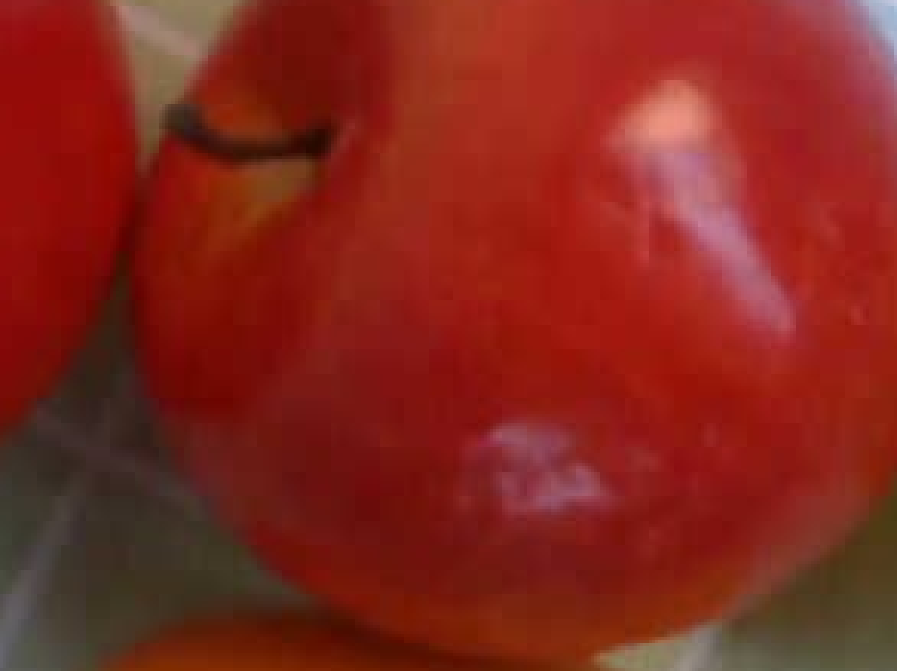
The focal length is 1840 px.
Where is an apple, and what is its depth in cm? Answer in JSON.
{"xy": [549, 268], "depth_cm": 15.5}
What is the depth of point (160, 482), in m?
0.23
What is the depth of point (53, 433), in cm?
22.6
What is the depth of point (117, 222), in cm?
18.3
